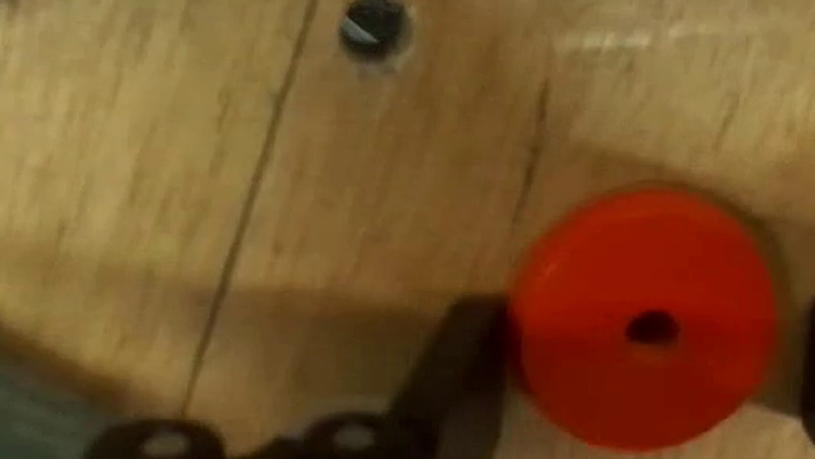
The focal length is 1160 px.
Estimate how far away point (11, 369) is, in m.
0.15
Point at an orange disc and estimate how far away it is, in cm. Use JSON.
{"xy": [643, 302], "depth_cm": 15.5}
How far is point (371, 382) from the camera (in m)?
0.16
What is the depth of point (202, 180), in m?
0.15
